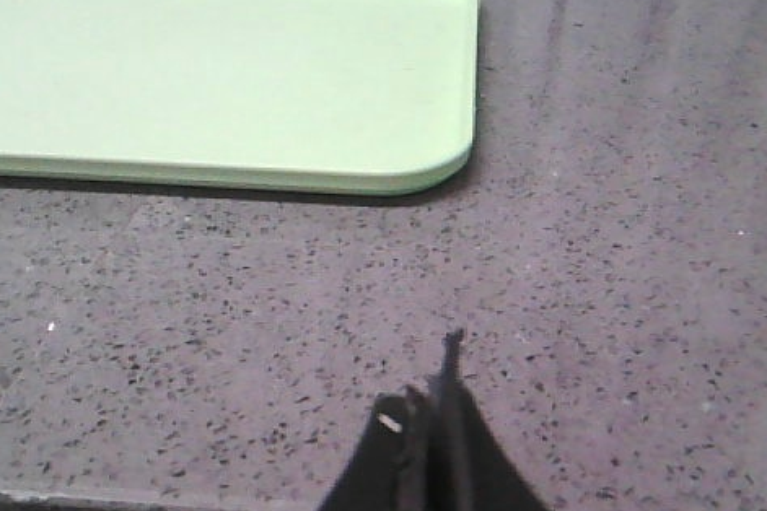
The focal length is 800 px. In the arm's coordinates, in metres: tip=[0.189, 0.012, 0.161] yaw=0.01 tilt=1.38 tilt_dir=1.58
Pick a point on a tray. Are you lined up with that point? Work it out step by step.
Tray: pixel (210, 74)
Going straight down, the gripper lands: below the picture
Error right in the picture ≈ -0.099 m
Error up in the picture ≈ 0.279 m
Picture right, in the arm's axes = (cos(yaw), sin(yaw)) = (cos(0.01), sin(0.01)) = (1.000, 0.010)
Picture up, in the arm's axes = (-sin(yaw), cos(yaw)) = (-0.010, 1.000)
Move = error right · picture right + error up · picture up = -0.099 · (1.000, 0.010) + 0.279 · (-0.010, 1.000) = (-0.102, 0.278) m
Goal = tip + move = (0.189, 0.012) + (-0.102, 0.278) = (0.087, 0.290) m
Distance to move = √((-0.102)² + 0.278²) = 0.296 m
Lined up (within 0.02 m)? 0.296 ≥ 0.02, so no
